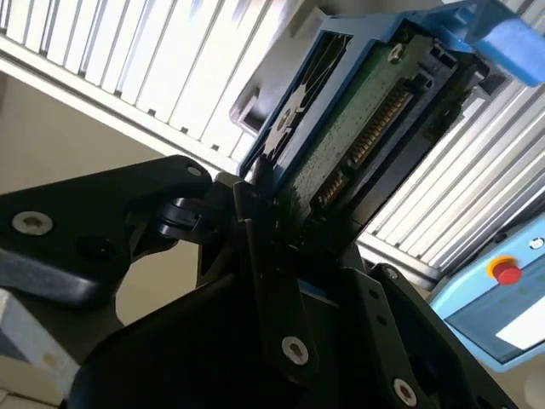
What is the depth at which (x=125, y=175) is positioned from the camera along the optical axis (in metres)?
0.089

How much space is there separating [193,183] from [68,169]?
144.1 cm

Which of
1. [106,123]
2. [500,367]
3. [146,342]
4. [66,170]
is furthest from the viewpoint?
[66,170]

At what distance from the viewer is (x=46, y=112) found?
1.204 meters

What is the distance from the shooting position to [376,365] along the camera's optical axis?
0.069 m

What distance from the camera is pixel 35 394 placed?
1650mm

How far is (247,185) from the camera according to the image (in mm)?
118

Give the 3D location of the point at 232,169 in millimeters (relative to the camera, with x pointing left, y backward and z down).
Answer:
(50, -414, -46)

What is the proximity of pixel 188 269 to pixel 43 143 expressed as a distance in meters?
0.744

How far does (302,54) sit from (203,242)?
29.1cm

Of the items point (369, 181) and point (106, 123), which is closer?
point (369, 181)

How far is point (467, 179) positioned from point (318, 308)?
1.340 feet

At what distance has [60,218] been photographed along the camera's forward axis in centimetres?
6.8

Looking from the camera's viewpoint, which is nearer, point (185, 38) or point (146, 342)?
point (146, 342)

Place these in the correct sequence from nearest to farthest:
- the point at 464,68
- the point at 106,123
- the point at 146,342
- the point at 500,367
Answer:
the point at 146,342 < the point at 464,68 < the point at 106,123 < the point at 500,367

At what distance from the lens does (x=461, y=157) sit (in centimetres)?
40.4

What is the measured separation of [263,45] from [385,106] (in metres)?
0.291

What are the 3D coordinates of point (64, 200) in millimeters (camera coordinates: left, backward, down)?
(45, -72, -1)

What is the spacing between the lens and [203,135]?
39.3cm

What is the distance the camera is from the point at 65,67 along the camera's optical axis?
0.357 metres

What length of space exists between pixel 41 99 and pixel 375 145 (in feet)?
4.684

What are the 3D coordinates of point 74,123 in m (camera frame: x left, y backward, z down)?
(0.729, -1.223, -0.307)

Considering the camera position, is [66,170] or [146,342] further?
[66,170]
